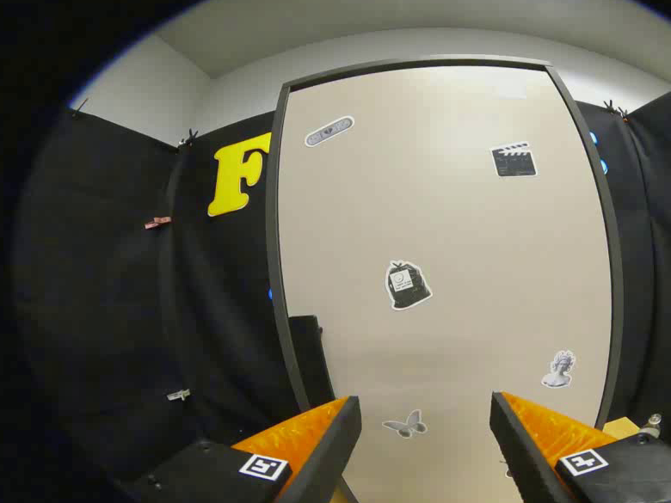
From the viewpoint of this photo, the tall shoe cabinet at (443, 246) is 258 millimetres away.
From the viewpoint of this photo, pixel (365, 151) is 301 millimetres away.
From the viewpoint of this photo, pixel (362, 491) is 263 millimetres away.
